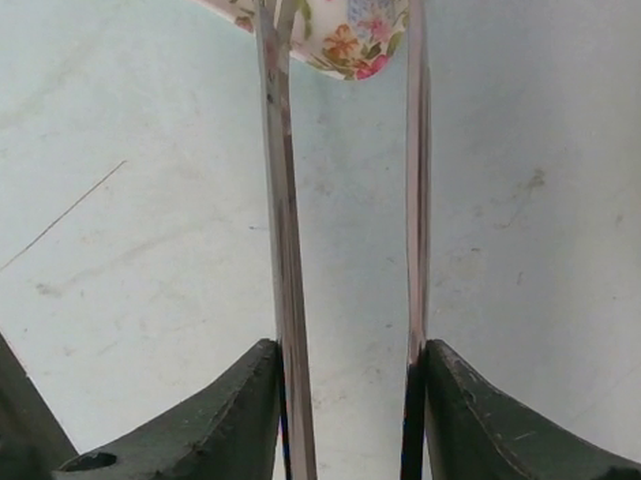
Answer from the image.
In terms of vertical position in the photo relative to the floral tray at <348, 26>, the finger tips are further down.
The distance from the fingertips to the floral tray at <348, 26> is 164 millimeters.
